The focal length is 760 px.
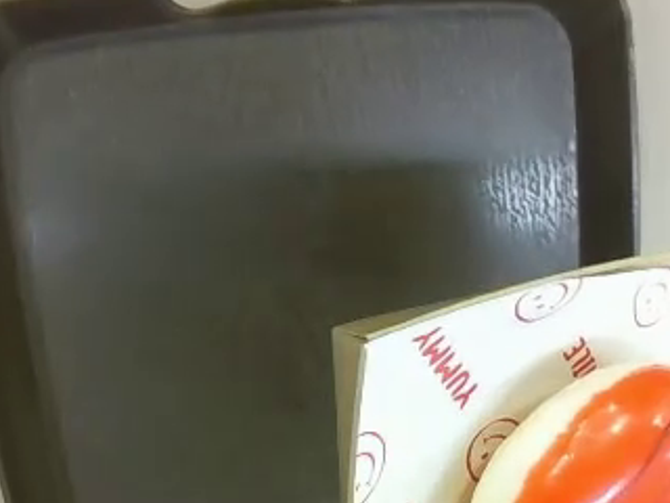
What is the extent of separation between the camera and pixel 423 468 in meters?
0.16

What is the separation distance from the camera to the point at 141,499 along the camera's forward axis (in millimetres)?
338

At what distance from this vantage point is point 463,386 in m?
0.15

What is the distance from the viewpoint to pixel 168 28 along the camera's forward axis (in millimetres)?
308

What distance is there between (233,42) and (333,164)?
0.07m

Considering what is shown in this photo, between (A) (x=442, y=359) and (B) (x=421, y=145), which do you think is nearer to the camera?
(A) (x=442, y=359)

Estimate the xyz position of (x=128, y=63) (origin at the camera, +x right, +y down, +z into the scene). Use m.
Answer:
(-0.087, -0.081, 0.310)

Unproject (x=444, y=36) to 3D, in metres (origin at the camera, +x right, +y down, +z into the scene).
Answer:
(0.046, -0.092, 0.312)

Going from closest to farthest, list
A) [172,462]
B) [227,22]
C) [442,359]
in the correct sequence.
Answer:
[442,359]
[227,22]
[172,462]

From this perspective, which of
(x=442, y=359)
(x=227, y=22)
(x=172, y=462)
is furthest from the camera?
(x=172, y=462)

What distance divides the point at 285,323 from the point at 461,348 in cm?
18.3

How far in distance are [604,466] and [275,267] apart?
19.4 cm

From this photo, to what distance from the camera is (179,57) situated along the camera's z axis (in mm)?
311

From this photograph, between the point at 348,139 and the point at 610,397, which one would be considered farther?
the point at 348,139

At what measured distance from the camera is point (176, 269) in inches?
12.72

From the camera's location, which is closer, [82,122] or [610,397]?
[610,397]

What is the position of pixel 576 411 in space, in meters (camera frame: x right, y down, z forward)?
(0.053, 0.034, 0.158)

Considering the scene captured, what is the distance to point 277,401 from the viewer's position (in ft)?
1.09

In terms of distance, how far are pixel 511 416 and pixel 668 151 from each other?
21.4 cm

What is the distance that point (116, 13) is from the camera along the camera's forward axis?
29.8 centimetres

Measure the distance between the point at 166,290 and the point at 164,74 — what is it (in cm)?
9.3

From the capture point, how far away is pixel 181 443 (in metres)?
0.33

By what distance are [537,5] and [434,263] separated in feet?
0.40
